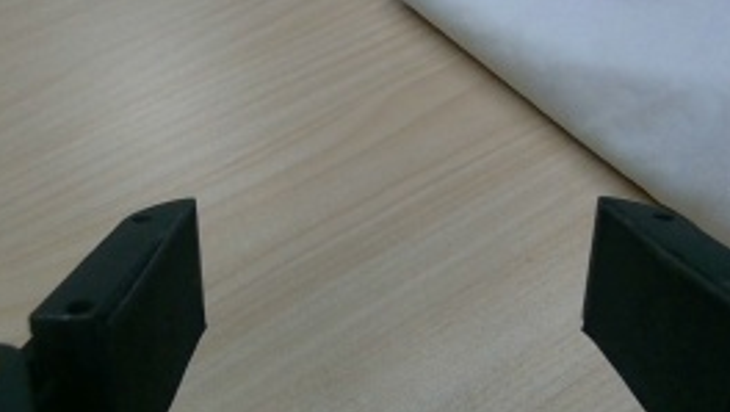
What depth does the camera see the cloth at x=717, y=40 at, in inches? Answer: 7.0
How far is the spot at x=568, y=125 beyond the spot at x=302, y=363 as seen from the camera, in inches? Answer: 1.5
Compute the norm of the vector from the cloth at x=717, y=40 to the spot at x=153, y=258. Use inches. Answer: 6.9
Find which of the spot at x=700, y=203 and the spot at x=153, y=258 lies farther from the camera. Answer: spot at x=700, y=203
